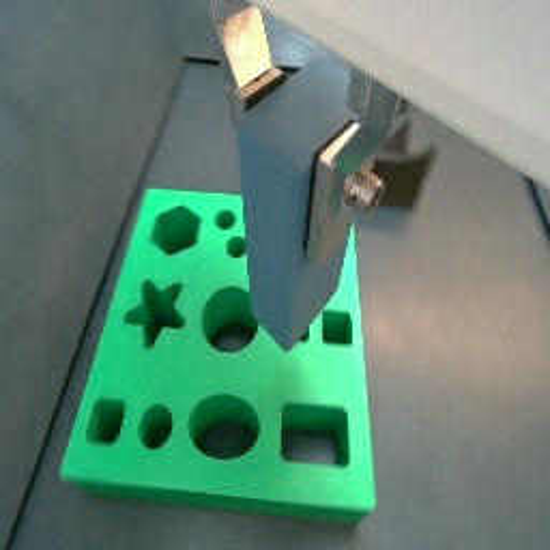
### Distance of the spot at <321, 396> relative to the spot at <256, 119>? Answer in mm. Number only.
197

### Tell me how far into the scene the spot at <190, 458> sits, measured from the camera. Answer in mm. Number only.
252

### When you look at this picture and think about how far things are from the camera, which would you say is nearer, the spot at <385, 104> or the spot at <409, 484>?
spot at <385, 104>

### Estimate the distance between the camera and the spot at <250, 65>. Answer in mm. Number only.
128

